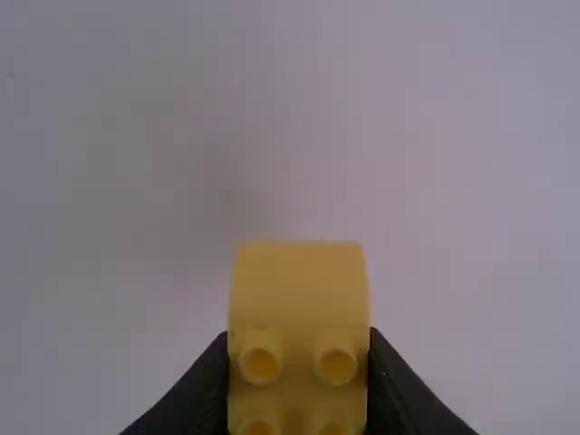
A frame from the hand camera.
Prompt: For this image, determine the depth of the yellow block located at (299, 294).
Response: ~0.082 m.

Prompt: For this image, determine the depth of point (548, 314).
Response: ~0.227 m.

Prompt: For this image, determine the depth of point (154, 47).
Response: ~0.158 m.

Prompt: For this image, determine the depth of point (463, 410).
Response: ~0.224 m.

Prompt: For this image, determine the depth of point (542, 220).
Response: ~0.216 m.

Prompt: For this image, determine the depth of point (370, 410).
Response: ~0.080 m.

